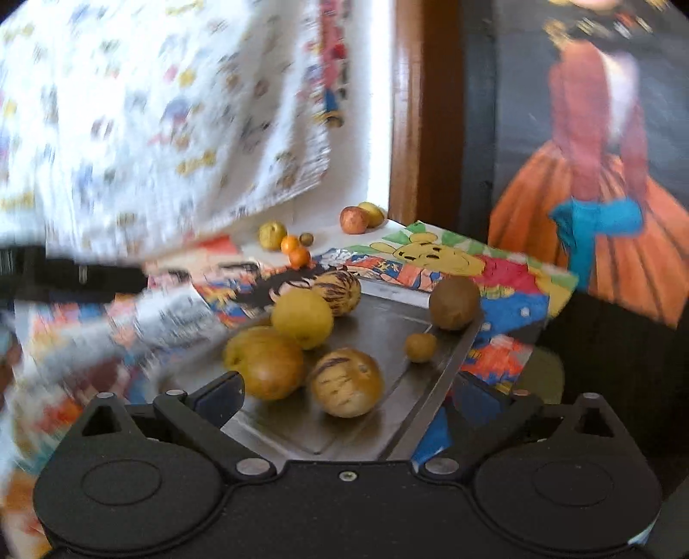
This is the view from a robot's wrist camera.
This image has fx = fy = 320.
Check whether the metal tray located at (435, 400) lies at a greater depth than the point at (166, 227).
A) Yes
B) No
B
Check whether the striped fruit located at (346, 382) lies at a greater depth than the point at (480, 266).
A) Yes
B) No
B
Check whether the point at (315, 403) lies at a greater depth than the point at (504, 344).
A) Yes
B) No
B
